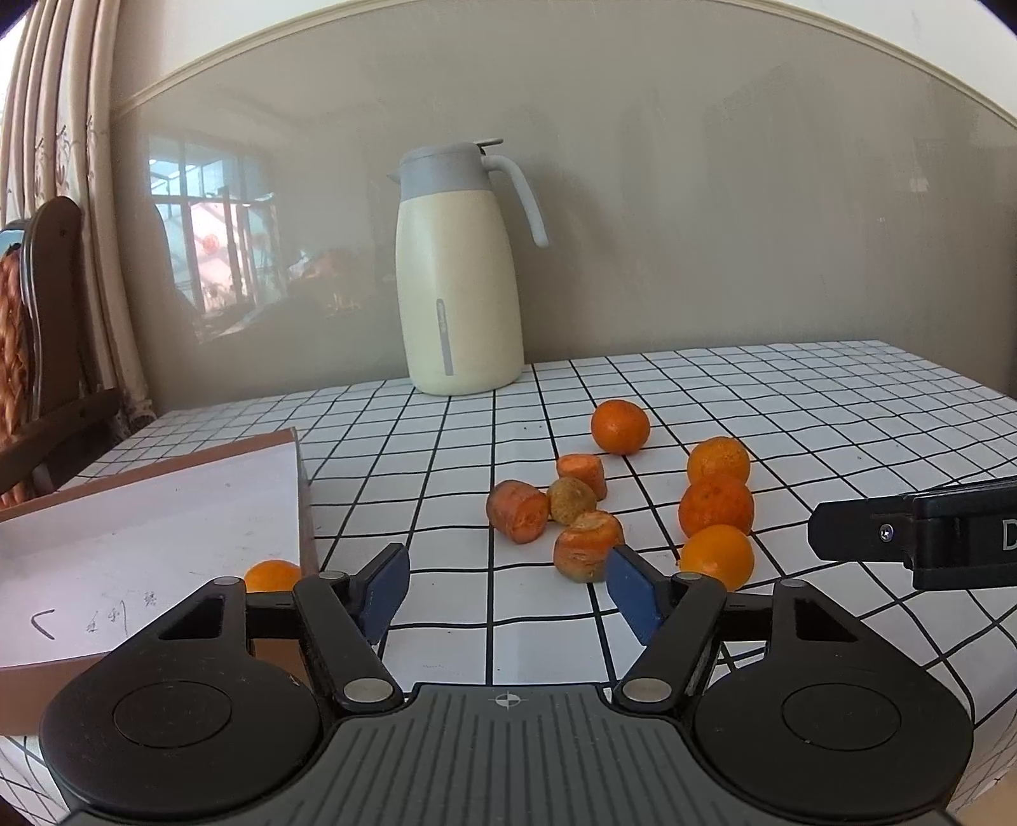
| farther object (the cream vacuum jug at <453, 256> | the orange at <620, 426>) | The cream vacuum jug. |
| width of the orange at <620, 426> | 4.2 centimeters. |
